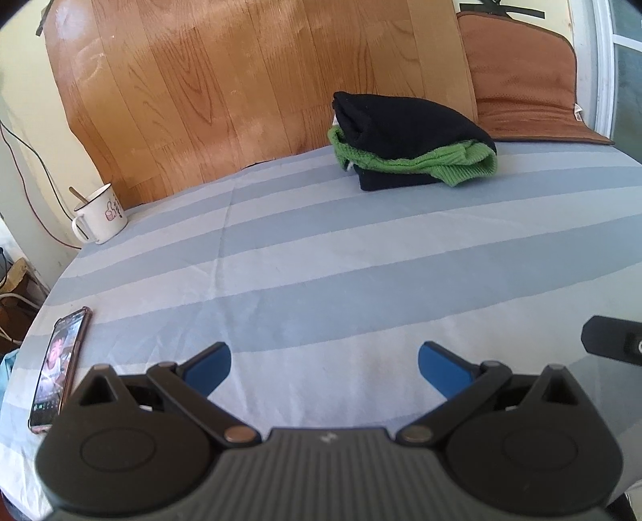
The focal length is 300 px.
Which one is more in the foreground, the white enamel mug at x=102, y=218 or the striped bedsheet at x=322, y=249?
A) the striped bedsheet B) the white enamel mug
A) the striped bedsheet
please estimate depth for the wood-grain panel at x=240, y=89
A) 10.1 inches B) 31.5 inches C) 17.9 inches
C) 17.9 inches
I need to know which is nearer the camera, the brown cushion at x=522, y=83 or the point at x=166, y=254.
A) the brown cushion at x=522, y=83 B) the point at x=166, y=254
B) the point at x=166, y=254
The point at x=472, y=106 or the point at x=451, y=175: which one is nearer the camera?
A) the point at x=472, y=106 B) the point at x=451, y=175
B) the point at x=451, y=175
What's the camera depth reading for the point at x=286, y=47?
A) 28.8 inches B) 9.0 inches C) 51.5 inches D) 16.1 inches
D) 16.1 inches
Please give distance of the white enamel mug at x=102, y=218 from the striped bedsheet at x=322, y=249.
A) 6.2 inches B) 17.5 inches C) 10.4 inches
B) 17.5 inches
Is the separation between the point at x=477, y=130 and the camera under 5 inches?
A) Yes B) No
B) No
